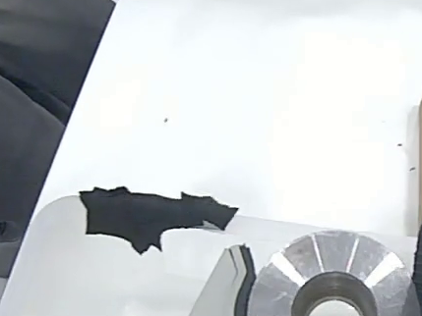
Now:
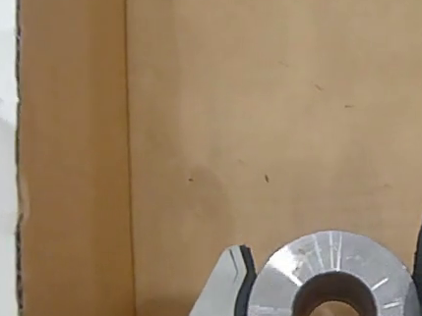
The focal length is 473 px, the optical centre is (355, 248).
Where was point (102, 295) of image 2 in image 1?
out of view
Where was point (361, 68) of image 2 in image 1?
out of view
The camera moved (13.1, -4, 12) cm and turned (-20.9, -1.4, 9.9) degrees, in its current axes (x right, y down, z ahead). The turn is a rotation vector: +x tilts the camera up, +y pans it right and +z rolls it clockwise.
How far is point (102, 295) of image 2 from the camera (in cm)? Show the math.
In image 1: out of view, so can't triangulate
Depth by eye ≈ 14.2 cm
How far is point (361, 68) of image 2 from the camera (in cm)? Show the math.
In image 1: out of view, so can't triangulate
Depth by eye ≈ 18.3 cm
